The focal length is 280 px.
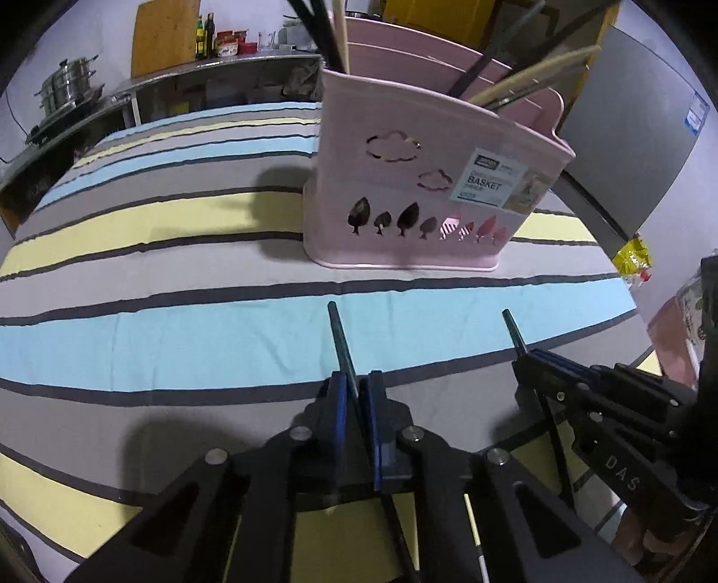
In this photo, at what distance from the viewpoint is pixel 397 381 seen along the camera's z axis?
0.421ft

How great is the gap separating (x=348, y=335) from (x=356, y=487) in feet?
0.238

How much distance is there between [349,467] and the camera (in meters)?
0.104

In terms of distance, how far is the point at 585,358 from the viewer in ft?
0.510

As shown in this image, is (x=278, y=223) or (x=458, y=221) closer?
(x=458, y=221)

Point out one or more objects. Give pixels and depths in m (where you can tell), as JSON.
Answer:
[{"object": "steel counter", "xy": [112, 102]}, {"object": "striped tablecloth", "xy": [179, 340], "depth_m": 0.118}, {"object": "grey cabinet", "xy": [628, 134]}, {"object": "pink chopstick basket", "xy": [430, 179], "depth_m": 0.121}, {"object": "yellow bag", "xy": [633, 260]}, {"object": "wooden board", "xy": [164, 35]}]

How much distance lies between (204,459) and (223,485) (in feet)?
0.037

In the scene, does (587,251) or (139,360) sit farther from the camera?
(587,251)

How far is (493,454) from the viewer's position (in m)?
0.065

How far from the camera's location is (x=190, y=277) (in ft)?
0.452

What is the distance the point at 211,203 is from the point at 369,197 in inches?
4.84

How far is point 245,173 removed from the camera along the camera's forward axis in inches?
7.78

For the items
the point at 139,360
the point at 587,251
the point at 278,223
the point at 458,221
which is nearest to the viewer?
the point at 139,360

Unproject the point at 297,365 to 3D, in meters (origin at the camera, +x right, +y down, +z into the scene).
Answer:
(-0.026, 0.026, 0.125)

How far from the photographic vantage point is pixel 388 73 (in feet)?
0.336

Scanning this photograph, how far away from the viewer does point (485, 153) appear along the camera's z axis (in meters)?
0.106

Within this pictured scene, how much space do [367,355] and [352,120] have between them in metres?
0.106

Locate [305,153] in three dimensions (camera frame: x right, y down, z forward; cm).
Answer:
(-4.5, -14.3, 22.4)
